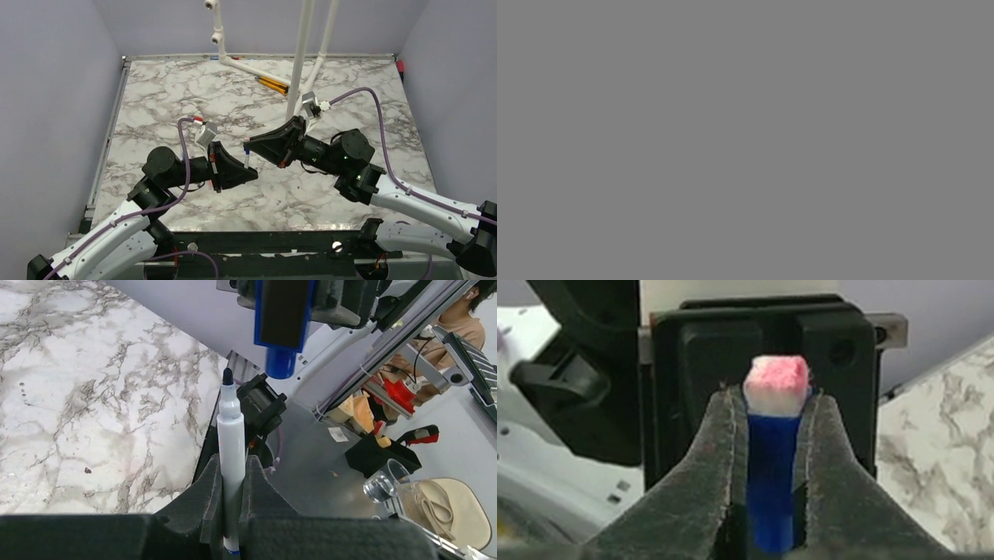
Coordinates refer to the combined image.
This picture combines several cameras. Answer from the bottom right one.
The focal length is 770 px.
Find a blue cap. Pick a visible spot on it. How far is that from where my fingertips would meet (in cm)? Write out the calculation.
Where the fingertips would meet: at (787, 415), depth ≈ 14.9 cm
Blue cap: at (769, 460), depth ≈ 12.8 cm
Ahead = object depth − fingertip depth = 12.8 − 14.9 = -2.1 cm
Right of the fingertips ≈ -0.2 cm
Down from the fingertips ≈ 0.5 cm
Total distance = √(ahead² + right² + down²) = √((-2.1)² + (-0.2)² + 0.5²) = 2.2 cm
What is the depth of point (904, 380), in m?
0.80
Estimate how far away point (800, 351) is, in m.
0.21
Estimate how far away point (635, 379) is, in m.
0.32
